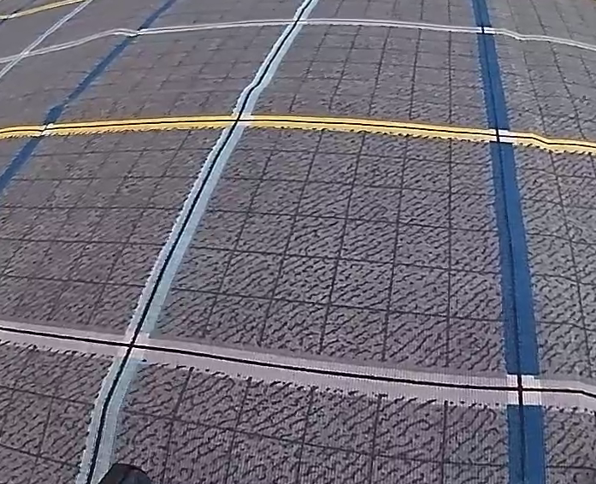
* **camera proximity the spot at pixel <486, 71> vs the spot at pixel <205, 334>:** The spot at pixel <205, 334>.
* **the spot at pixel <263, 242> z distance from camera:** 16 centimeters.
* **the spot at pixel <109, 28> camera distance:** 32 centimeters.
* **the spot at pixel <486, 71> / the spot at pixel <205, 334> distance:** 18 centimeters.
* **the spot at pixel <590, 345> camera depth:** 12 centimeters.
